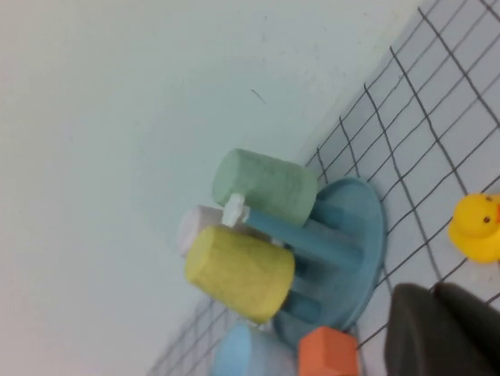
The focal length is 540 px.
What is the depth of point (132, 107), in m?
0.585
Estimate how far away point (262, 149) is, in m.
0.619
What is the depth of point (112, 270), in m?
0.718
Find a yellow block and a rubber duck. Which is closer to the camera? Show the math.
Yellow block: at (245, 272), depth ≈ 43.7 cm
Rubber duck: at (475, 224), depth ≈ 32.6 cm
Compare the depths: 32.6 < 43.7
Answer: rubber duck
